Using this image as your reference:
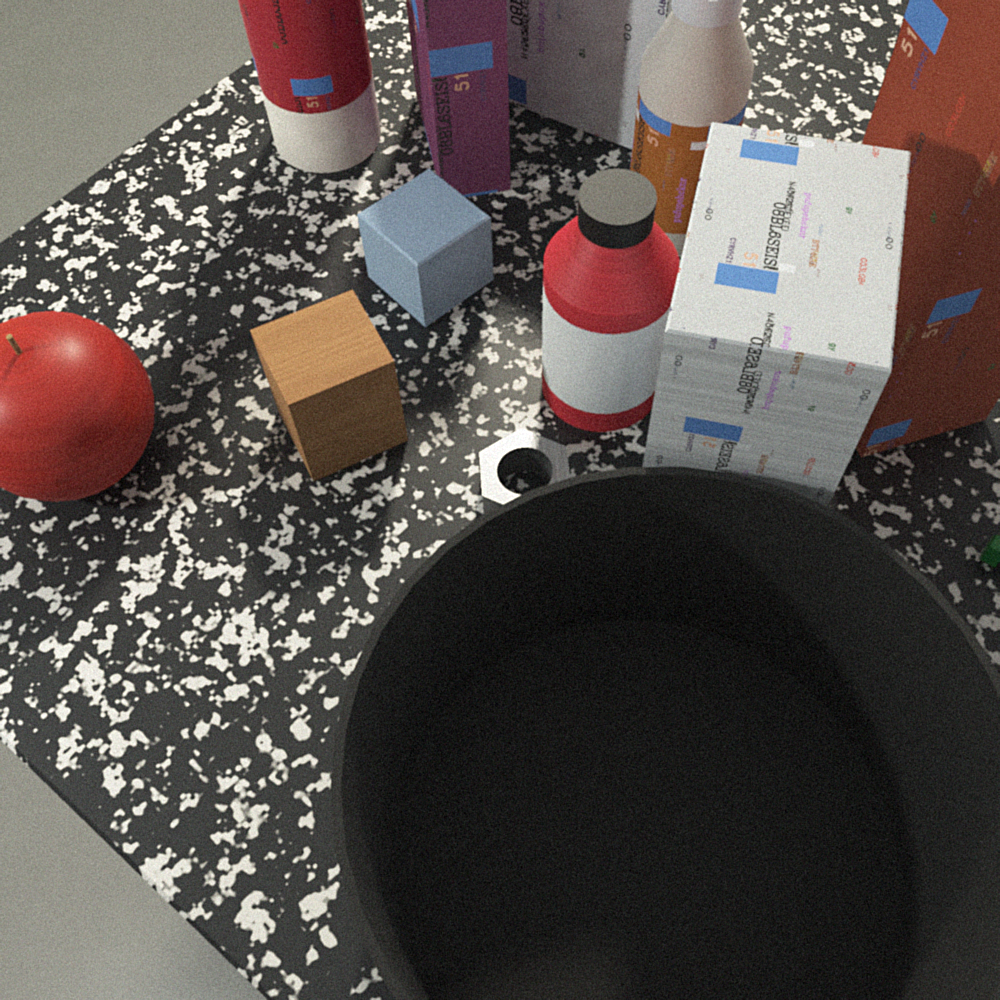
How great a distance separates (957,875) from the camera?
34.5cm

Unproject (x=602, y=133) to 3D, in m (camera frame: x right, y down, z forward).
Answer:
(0.057, -0.204, 0.602)

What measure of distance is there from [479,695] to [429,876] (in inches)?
2.86

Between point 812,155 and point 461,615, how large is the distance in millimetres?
195

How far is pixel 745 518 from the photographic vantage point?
372mm

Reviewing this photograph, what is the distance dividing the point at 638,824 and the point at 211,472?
247 mm

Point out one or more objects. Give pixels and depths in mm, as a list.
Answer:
- block (332, 383): 449 mm
- cube (427, 246): 506 mm

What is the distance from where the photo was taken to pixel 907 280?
41.7cm

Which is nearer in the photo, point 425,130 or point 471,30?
point 471,30

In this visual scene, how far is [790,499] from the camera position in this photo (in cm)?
35.3

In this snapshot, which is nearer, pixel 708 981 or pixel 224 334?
pixel 708 981

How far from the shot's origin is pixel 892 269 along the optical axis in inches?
12.73

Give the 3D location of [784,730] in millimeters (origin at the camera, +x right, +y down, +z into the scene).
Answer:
(112, 91, 427)

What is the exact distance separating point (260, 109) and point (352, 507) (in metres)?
0.275

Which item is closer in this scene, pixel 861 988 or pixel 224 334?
pixel 861 988

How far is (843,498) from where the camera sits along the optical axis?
48.5 centimetres

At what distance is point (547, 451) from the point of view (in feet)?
1.564

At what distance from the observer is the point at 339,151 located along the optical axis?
23.09 inches
